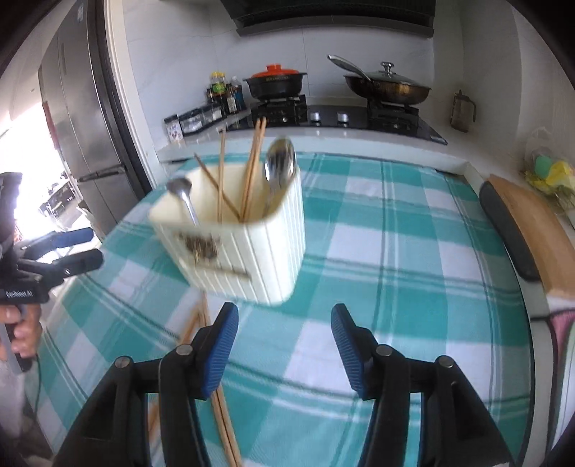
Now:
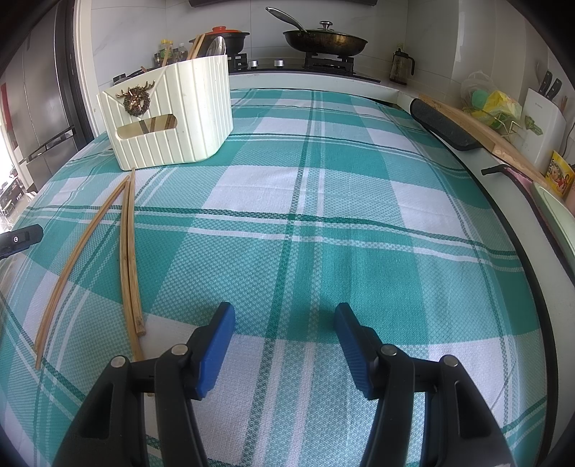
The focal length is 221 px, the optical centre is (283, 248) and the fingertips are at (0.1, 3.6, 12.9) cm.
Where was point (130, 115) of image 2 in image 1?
[195, 256]
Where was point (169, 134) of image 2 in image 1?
[243, 282]
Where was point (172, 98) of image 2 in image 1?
[244, 257]
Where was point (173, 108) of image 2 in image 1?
[245, 264]
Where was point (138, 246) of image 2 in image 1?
[230, 407]
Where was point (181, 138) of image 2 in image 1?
[256, 287]
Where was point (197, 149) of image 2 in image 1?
[272, 295]
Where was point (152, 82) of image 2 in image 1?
[218, 238]
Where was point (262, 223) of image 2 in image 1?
[333, 404]
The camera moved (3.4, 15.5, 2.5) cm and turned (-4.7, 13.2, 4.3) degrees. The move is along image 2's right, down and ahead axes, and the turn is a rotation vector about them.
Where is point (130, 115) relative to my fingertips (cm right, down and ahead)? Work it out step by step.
Same point in image 1: (195, 256)
Lens distortion: too large to triangulate
Estimated depth ~ 17.6 cm
Right of the camera ~ -17.8 cm
Down from the camera ~ -15.5 cm
From the fingertips = (right, down, depth) - fingertips = (-17.8, -15.5, 17.6) - (0.1, 3.6, 12.9) = (-17.9, -19.1, 4.7) cm
Between the fingers? no
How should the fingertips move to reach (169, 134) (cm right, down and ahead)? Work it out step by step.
Same point in image 1: (243, 282)
Lens distortion: too large to triangulate
Estimated depth ~ 20.4 cm
Right of the camera ~ -13.0 cm
Down from the camera ~ -13.0 cm
From the fingertips = (right, down, depth) - fingertips = (-13.0, -13.0, 20.4) - (0.1, 3.6, 12.9) = (-13.1, -16.6, 7.5) cm
Between the fingers? no
